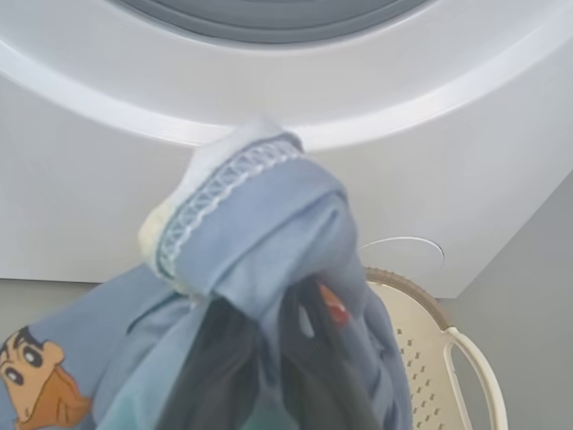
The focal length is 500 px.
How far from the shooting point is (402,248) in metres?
0.463

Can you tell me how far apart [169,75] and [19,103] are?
0.094m

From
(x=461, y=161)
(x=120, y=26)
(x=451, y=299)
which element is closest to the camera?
(x=120, y=26)

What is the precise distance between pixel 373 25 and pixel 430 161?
120mm

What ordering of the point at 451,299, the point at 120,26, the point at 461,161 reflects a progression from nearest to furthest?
the point at 120,26 → the point at 461,161 → the point at 451,299

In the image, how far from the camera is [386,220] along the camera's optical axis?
42.8cm

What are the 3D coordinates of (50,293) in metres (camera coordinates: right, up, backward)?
(-0.227, -0.076, -0.477)

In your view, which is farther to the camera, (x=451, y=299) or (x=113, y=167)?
(x=451, y=299)

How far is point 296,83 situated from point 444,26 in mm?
100

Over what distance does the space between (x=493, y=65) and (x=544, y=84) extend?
0.121 feet

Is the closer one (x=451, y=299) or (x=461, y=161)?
(x=461, y=161)

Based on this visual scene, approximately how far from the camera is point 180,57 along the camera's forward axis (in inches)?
12.05

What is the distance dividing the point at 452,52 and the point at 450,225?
17.3 cm

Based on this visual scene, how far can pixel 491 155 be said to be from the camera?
1.229ft

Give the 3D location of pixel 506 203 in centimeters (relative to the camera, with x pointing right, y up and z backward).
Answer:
(18.6, 0.9, -42.4)

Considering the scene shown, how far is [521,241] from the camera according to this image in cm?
64.7

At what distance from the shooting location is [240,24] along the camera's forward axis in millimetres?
293

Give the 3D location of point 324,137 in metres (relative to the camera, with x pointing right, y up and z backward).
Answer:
(0.027, 0.055, -0.352)

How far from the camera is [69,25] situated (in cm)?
28.1

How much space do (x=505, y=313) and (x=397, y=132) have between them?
0.326 m

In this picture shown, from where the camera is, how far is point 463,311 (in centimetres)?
55.7

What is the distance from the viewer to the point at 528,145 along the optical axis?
36.9 cm

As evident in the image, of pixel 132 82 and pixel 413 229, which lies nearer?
pixel 132 82
